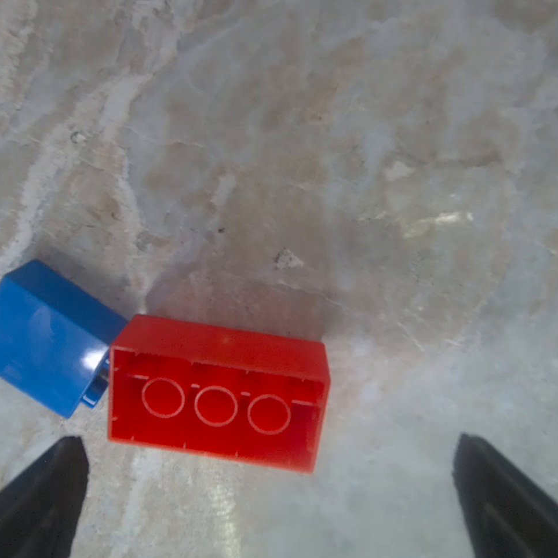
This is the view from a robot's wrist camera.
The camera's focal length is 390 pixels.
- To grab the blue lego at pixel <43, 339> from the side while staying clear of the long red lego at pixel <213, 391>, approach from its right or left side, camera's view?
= left
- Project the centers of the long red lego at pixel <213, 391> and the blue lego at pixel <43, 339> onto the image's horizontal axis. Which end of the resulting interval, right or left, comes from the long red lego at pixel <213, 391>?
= right
